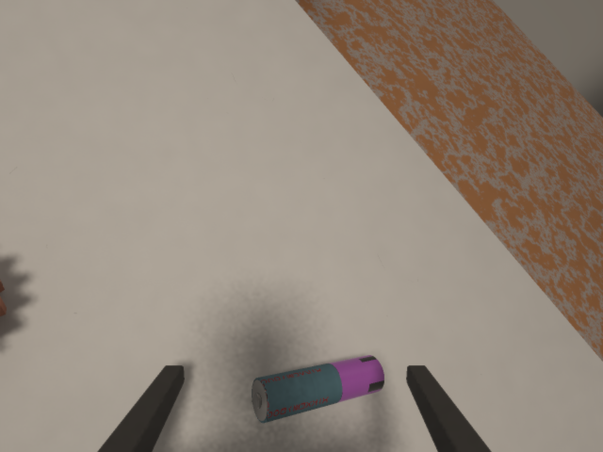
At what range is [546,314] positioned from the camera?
0.306m

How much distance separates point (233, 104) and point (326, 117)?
0.081 metres

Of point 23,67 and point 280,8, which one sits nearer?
point 23,67

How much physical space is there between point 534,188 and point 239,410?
7.045 feet

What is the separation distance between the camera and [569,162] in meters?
2.325

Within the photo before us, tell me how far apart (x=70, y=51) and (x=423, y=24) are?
2539 mm

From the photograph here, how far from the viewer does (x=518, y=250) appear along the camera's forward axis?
151.6 cm

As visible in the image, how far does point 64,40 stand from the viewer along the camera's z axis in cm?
20.8

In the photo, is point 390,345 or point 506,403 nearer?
point 390,345

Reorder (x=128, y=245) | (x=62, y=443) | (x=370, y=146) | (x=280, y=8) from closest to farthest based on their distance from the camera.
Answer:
(x=62, y=443) < (x=128, y=245) < (x=370, y=146) < (x=280, y=8)

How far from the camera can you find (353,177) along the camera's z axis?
0.272 metres

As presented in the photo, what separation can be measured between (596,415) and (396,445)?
0.199 meters

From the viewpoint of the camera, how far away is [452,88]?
200.0cm

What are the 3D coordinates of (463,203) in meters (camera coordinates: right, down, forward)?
(0.147, -0.020, 0.327)

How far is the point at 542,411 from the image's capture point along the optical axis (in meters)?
0.248

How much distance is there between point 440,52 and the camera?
85.67 inches

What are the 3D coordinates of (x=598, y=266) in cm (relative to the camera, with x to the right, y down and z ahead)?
(148.9, 20.5, 180.3)
